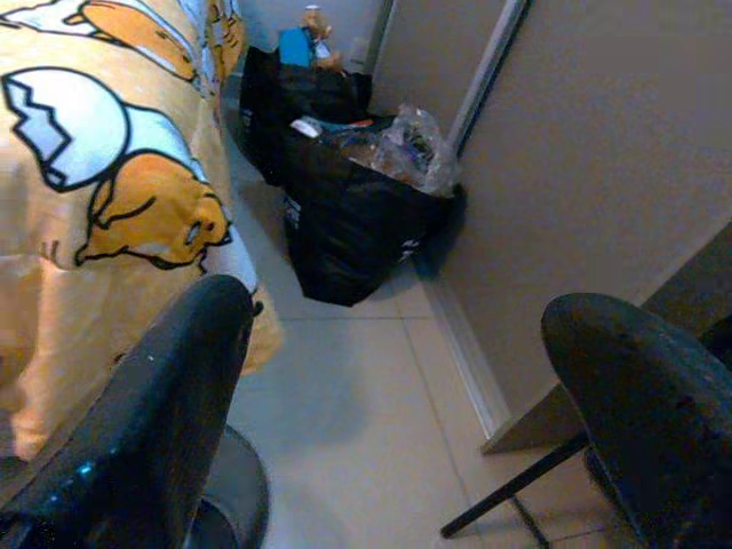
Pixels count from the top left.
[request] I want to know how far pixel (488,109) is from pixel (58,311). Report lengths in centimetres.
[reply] 87.7 cm
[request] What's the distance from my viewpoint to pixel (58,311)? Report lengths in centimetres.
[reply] 40.8 cm
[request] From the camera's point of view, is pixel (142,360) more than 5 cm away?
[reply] yep
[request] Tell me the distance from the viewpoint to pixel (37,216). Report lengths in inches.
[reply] 14.5 in
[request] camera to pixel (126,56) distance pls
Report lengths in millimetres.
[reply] 456 mm
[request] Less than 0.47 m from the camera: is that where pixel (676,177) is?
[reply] nope
